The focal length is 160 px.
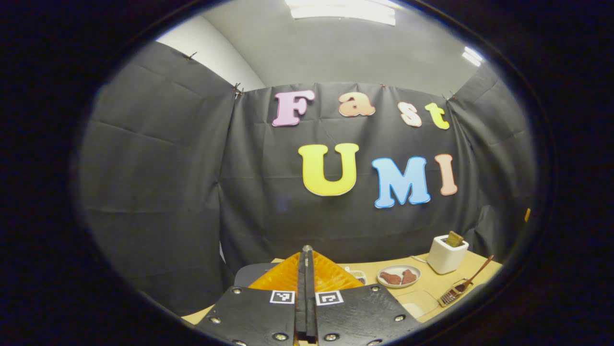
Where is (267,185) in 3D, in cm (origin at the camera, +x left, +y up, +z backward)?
(23.9, -7.5, -90.4)

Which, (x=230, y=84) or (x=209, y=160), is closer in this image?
(x=209, y=160)

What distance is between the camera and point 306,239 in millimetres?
816

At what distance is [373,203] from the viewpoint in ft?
2.603

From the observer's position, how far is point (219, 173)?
3.142 ft

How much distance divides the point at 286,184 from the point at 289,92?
822 millimetres

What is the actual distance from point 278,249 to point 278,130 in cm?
86.7

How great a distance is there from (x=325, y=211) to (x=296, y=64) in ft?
9.144

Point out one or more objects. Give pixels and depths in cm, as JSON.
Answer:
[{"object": "dark rounded lid", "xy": [249, 274], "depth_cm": 34.5}, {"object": "plate", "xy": [398, 276], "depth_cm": 45.6}]

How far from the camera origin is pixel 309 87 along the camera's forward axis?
1058 millimetres

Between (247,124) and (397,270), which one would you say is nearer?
(397,270)

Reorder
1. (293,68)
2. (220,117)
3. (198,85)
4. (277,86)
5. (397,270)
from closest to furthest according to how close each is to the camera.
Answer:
(397,270) → (198,85) → (220,117) → (277,86) → (293,68)

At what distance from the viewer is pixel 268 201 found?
881mm

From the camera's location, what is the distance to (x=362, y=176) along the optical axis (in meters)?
0.830

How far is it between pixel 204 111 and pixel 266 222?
95.6cm

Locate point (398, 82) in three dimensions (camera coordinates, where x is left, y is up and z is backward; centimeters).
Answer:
(-171.2, 194.1, -198.1)

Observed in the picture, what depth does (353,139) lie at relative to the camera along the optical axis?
2.917 ft

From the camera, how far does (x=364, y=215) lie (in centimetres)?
79.2
